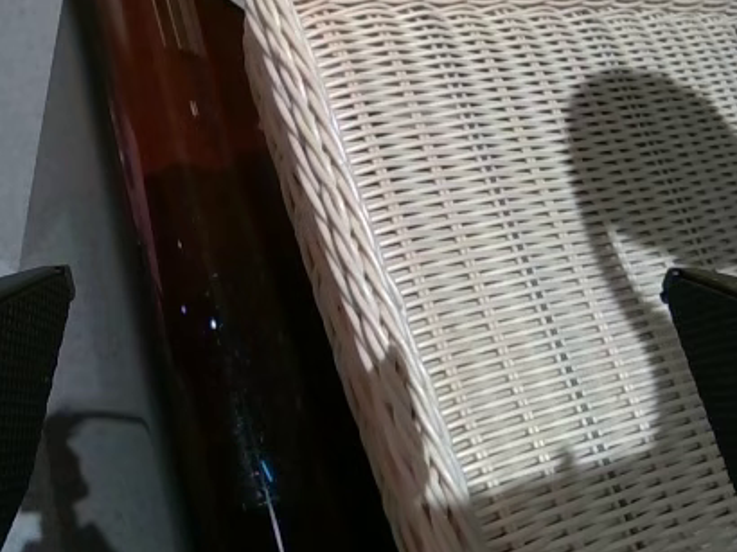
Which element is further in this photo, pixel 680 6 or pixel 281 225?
pixel 680 6

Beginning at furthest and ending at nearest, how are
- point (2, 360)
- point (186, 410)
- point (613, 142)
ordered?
point (613, 142), point (186, 410), point (2, 360)

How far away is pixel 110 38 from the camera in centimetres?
25.4

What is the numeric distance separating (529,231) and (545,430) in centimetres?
8.3

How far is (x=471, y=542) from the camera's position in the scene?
0.626ft

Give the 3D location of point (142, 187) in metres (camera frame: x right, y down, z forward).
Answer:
(-0.080, -0.031, 0.243)

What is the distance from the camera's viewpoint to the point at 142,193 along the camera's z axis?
0.24 meters

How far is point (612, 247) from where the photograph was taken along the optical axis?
1.070 feet

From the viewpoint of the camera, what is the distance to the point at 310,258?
216mm

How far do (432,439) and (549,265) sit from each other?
0.14 m

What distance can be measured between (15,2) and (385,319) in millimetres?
595

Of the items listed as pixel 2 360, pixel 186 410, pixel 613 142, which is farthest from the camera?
pixel 613 142

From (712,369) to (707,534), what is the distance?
0.23 meters

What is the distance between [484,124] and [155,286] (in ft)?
0.54

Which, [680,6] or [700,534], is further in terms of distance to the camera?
[680,6]

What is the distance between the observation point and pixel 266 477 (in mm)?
221

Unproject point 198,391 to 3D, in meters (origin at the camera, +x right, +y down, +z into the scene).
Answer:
(-0.056, 0.037, 0.229)

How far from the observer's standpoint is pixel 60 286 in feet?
0.34

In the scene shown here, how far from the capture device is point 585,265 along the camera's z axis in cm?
31.6

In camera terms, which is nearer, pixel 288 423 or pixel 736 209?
pixel 288 423

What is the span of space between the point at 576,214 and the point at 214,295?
17.2 centimetres

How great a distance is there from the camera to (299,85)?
210 mm

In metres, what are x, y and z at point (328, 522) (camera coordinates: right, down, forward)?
(-0.013, 0.076, 0.224)
